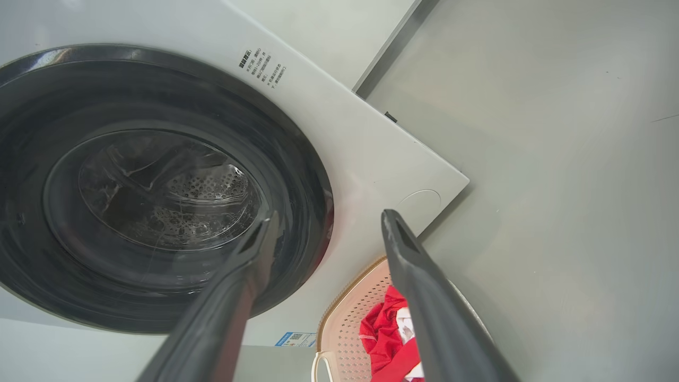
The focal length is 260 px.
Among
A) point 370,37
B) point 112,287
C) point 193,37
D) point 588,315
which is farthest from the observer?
point 370,37

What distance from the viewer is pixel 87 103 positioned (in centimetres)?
25.9

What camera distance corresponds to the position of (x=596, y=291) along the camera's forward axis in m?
0.330

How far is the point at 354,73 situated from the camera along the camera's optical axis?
915mm

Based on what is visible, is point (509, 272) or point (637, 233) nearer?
point (637, 233)

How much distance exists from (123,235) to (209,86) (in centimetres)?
30.1

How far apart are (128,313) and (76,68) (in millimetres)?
385

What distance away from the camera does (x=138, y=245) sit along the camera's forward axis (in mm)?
430

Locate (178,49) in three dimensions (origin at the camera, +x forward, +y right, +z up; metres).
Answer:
(0.261, -0.166, 0.167)

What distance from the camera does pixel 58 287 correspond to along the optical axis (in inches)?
14.52

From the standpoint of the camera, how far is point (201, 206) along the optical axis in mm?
433

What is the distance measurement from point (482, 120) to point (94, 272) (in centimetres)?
76.9

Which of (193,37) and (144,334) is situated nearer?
(193,37)

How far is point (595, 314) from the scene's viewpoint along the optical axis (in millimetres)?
324

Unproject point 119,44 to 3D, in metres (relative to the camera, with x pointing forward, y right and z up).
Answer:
(0.242, -0.214, 0.162)

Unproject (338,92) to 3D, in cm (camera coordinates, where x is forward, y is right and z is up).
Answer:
(33.4, -0.3, 15.3)

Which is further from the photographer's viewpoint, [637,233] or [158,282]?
[158,282]

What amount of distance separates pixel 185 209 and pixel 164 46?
0.814ft

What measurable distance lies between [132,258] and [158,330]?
0.141 meters

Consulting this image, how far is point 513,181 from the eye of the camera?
1.537ft

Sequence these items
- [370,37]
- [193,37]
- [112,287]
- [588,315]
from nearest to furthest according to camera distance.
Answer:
[193,37]
[588,315]
[112,287]
[370,37]

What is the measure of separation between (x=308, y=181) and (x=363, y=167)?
3.56 inches

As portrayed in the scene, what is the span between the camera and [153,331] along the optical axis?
1.515ft
